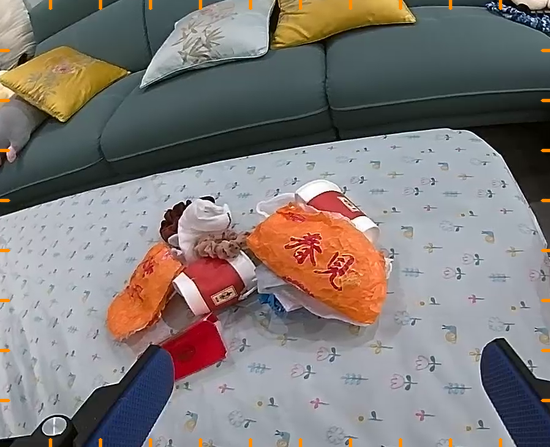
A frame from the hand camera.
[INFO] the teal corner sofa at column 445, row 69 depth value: 32.3 inches.
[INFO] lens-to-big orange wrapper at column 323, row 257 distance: 14.0 inches.
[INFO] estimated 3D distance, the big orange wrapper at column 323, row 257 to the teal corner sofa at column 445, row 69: 28.8 inches.
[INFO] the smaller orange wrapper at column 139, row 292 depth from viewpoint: 17.6 inches.
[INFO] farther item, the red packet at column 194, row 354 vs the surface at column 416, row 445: The red packet at column 194, row 354.
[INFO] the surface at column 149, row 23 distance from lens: 53.6 inches.
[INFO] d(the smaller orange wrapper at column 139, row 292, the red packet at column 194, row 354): 4.5 inches.
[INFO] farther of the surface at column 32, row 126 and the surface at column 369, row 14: The surface at column 32, row 126.
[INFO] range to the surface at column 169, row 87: 42.1 inches.
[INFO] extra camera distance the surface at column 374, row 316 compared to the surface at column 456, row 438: 3.3 inches.
